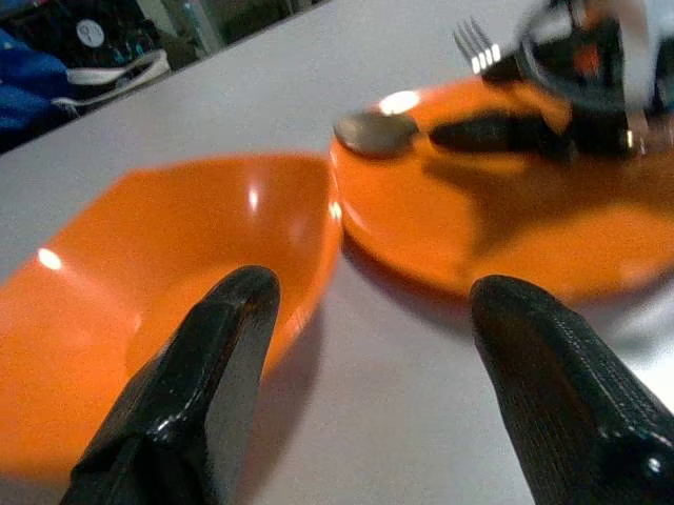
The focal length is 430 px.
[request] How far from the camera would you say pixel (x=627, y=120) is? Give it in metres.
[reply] I'd estimate 0.204 m.
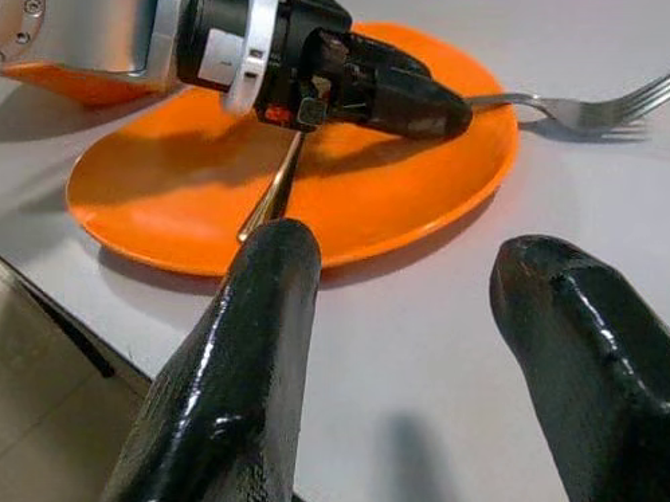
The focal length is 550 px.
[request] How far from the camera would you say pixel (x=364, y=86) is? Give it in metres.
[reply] I'd estimate 0.240 m.
